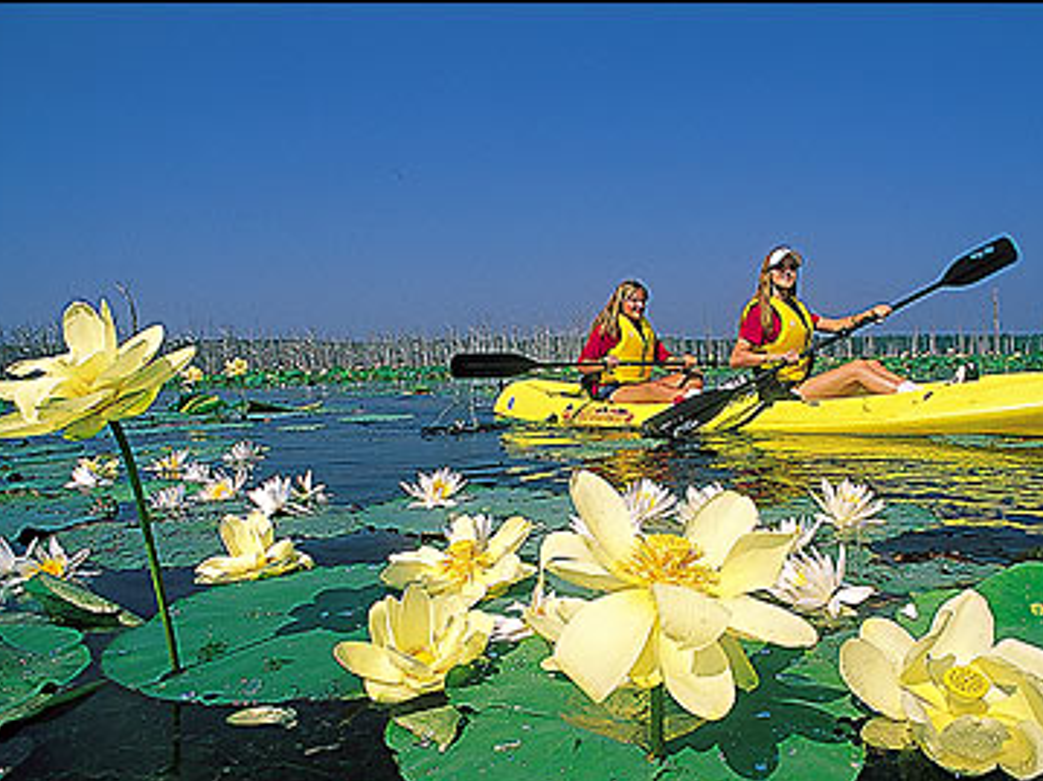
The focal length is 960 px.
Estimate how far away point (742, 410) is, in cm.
484.8
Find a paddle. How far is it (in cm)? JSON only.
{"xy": [765, 378], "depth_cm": 472.5}
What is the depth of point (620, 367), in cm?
587.6
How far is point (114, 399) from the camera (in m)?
1.19
